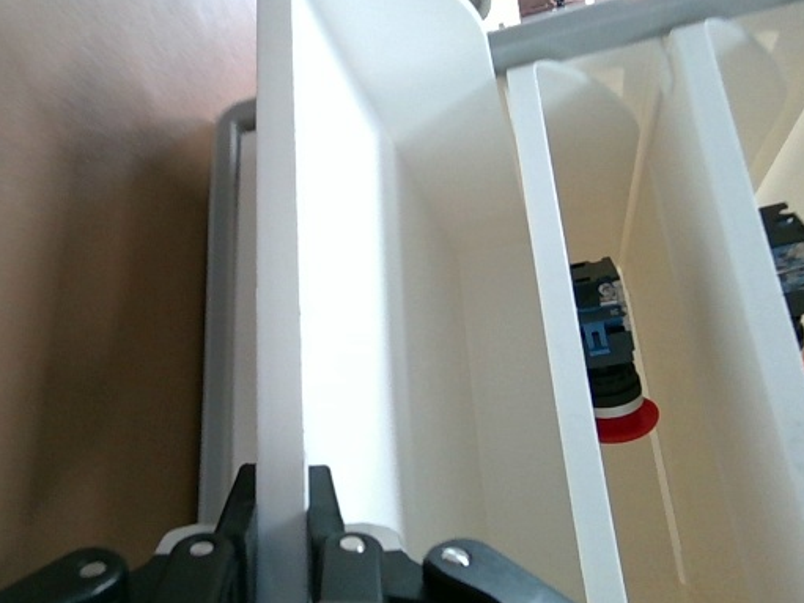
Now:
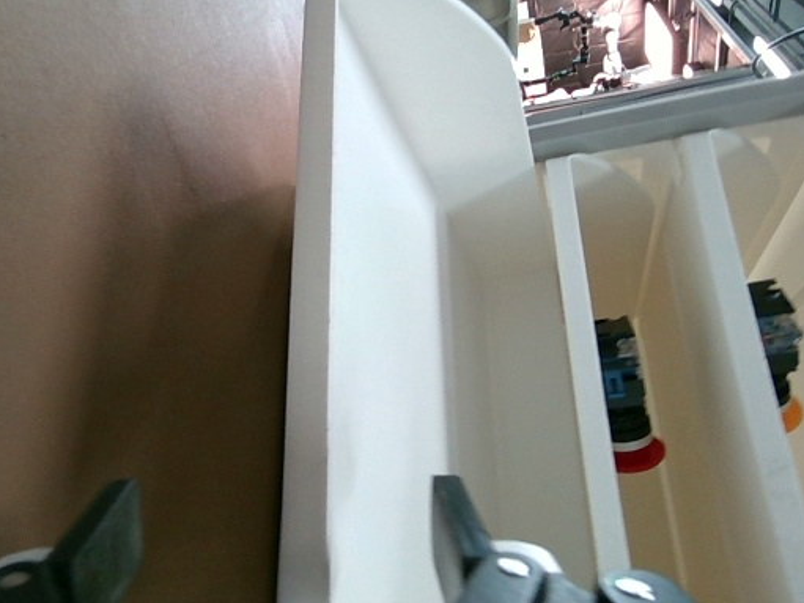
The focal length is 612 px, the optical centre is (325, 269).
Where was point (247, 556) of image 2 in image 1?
hidden
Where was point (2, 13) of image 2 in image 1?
out of view
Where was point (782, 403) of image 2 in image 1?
[801, 349]
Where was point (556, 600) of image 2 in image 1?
on the gripper
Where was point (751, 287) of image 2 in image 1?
[761, 210]
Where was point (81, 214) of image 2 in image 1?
out of view
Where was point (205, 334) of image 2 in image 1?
[72, 298]
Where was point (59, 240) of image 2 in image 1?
out of view
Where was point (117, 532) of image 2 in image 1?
on the gripper
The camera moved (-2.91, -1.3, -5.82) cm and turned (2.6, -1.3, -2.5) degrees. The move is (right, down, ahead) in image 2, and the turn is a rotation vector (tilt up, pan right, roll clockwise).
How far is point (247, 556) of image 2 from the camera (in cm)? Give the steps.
Match in image 1: hidden, so can't triangulate
Depth ≈ 28.1 cm
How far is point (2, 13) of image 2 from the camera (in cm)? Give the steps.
Match in image 1: out of view, so can't triangulate
Depth ≈ 18.0 cm
